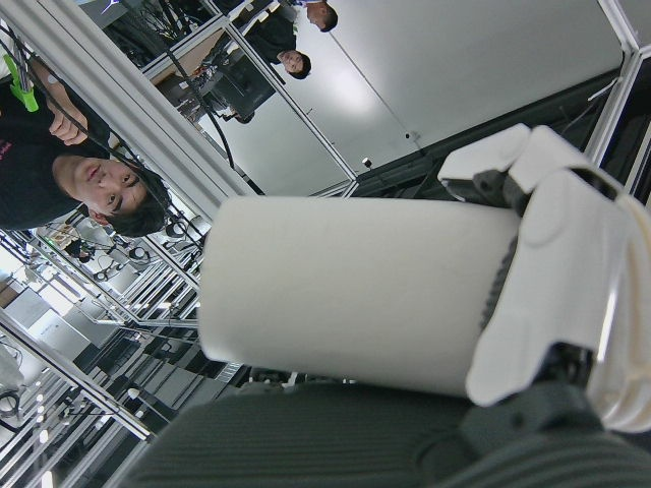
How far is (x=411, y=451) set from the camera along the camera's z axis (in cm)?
8.4

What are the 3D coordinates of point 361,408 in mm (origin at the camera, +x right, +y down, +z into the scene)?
(7, 33, 97)

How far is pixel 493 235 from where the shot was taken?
0.346 feet

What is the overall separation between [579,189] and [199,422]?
3.32 inches

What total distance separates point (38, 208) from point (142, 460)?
1375 millimetres

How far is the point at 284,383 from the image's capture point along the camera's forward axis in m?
0.129

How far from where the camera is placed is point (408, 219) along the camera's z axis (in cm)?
11.1

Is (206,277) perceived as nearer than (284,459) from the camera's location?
No

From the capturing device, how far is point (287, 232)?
0.381 feet

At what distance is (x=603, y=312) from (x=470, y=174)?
0.044 m

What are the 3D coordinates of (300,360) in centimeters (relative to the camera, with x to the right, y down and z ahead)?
(-0.6, 2.8, 11.6)

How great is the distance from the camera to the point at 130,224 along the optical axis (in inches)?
49.94

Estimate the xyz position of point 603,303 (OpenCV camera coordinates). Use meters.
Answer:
(0.049, 0.010, 0.082)

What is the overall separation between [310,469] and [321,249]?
0.161 feet

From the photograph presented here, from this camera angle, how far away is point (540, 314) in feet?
0.265

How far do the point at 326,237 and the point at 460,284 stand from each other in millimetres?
33

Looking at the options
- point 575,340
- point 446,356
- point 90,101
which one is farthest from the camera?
point 90,101

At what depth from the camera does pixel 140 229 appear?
4.231 feet

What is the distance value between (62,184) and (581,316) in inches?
55.04

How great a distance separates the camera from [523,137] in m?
0.104

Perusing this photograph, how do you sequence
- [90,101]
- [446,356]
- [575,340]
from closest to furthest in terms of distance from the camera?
[575,340], [446,356], [90,101]

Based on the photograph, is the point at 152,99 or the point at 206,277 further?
the point at 152,99

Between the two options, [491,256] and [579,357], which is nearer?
[579,357]
